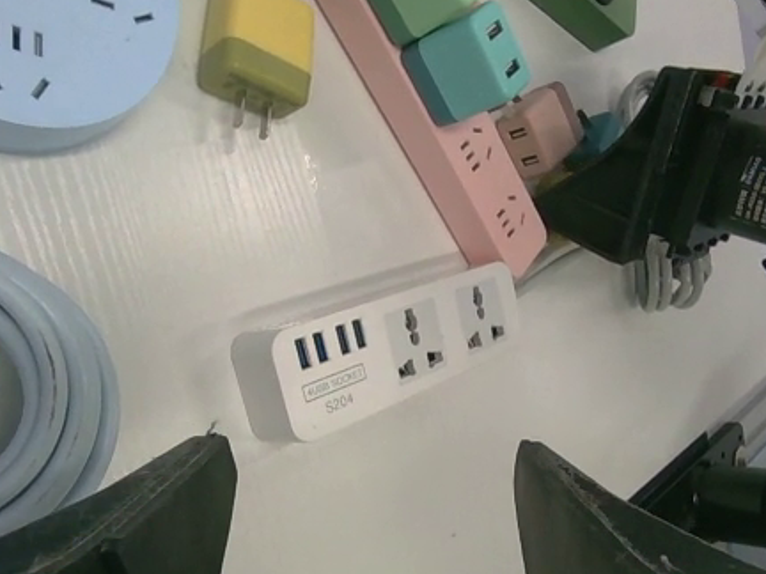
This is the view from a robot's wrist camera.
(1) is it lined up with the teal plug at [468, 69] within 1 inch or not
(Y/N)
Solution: N
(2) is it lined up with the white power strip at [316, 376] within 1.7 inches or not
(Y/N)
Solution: N
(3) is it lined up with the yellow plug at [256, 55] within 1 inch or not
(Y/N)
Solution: N
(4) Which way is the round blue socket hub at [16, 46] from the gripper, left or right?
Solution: left
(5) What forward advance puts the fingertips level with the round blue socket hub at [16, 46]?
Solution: 13.1 centimeters
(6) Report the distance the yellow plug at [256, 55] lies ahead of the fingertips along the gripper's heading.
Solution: 18.8 centimeters
